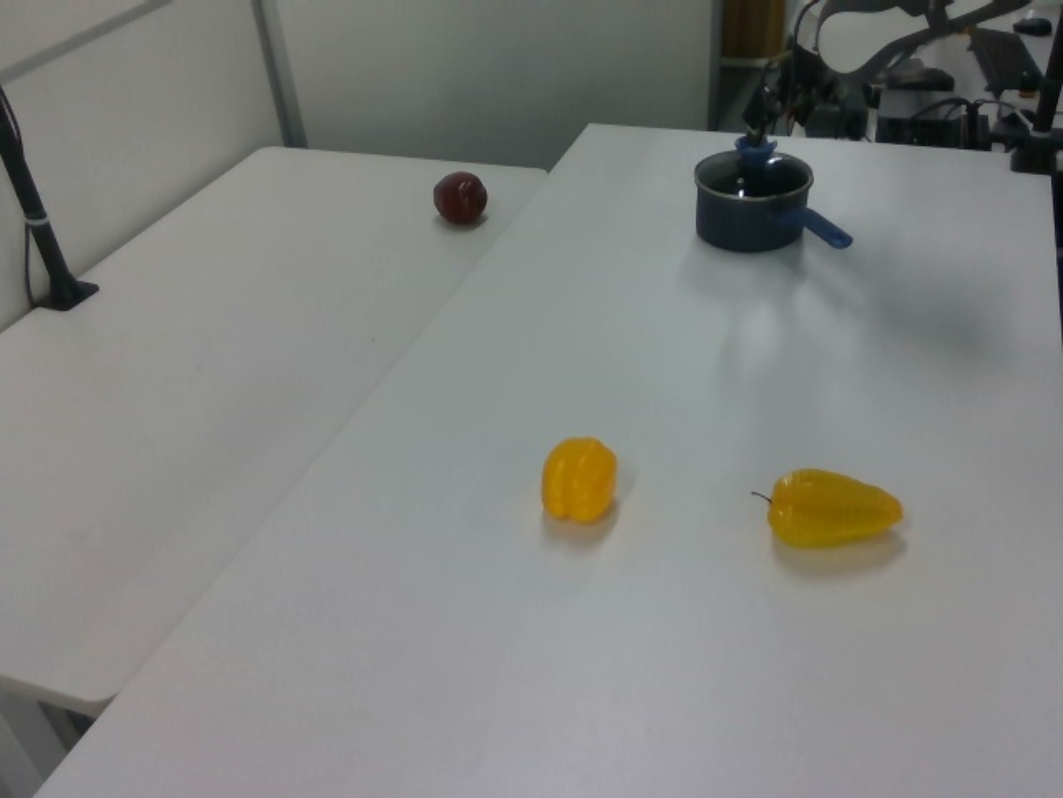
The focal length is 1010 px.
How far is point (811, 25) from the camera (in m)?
1.246
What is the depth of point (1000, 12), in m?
1.010
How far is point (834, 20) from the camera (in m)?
1.120
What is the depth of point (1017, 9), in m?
1.004
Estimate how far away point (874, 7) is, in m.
1.086
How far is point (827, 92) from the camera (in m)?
1.409
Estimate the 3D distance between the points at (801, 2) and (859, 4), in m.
0.164
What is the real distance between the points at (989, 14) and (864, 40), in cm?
13.2
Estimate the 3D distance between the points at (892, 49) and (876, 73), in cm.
4.0
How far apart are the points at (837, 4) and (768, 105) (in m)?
0.223
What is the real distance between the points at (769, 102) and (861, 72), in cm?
20.8
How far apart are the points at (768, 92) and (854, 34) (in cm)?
22.5
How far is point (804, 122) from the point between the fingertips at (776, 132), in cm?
4.5
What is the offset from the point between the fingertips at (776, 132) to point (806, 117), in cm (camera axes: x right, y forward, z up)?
4.2, 0.0, 2.1
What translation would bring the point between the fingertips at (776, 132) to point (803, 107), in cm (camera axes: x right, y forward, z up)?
3.7, -0.3, 3.5
